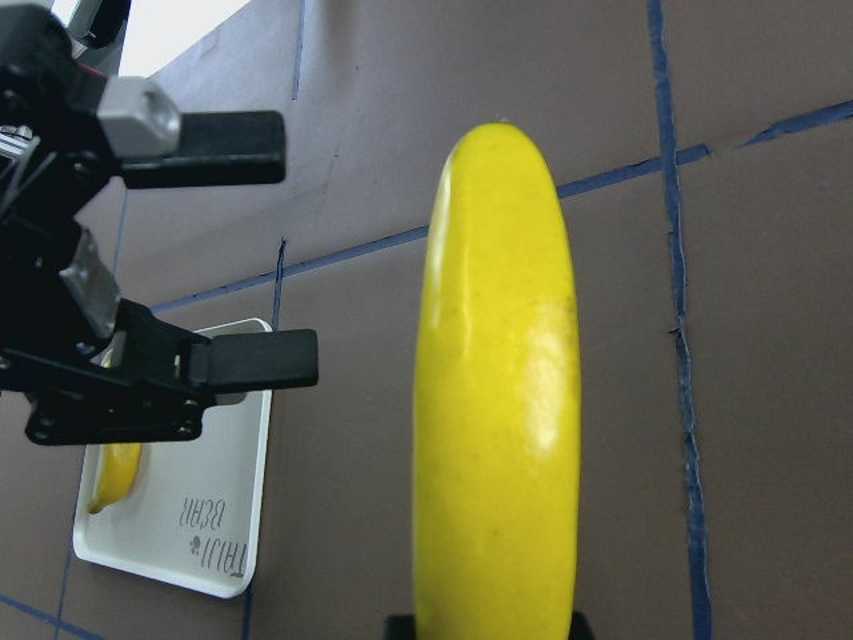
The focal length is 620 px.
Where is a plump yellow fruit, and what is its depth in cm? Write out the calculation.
Pixel: (499, 360)
Edges: (415, 381), (579, 383)
Apparent span = √((579 - 415)² + (383 - 381)²) = 164 px
True span ≈ 3.3 cm
Depth = focal length × true span / apparent span = 620 × 3.3 / 164 = 12.5 cm
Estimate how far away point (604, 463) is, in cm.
37.9
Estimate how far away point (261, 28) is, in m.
0.774
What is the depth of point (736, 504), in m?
0.329
